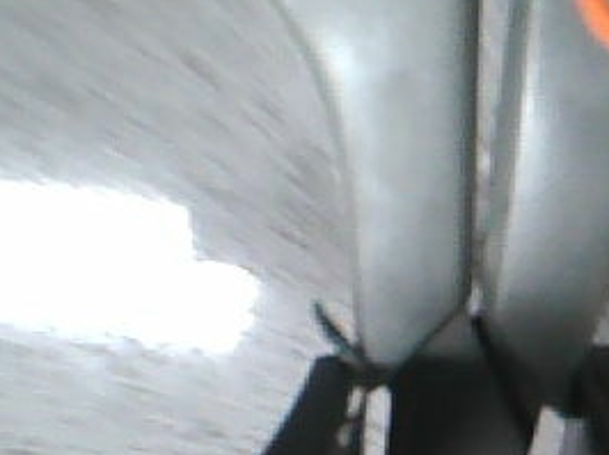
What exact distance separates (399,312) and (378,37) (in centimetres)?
2.6

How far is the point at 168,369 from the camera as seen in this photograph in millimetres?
222

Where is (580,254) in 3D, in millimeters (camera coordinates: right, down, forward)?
(24, 3, 98)

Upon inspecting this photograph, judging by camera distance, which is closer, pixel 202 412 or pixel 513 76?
pixel 513 76

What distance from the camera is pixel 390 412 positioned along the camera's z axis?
10.9 centimetres

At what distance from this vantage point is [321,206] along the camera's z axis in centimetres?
21.4

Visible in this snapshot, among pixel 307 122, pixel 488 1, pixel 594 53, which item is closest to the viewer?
pixel 594 53

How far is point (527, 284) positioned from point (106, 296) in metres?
0.134

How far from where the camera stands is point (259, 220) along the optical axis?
0.216 m

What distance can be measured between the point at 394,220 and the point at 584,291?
0.061 ft

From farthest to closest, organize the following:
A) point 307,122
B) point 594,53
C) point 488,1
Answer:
point 307,122
point 488,1
point 594,53

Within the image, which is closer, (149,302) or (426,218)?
(426,218)

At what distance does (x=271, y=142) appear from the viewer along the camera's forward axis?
0.698ft

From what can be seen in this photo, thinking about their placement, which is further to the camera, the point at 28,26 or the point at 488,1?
the point at 28,26

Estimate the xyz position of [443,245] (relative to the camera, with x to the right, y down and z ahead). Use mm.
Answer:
(12, 2, 99)

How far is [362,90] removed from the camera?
95 millimetres

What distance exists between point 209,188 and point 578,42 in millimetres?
133

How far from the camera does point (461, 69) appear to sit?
3.66 inches

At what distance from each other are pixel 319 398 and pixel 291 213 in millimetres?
111

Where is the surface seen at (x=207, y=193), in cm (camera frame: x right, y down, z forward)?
(-1.8, -0.7, 21.6)

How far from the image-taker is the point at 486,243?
0.330ft

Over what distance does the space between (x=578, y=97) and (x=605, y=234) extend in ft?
0.045

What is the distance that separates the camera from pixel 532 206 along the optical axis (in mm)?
96
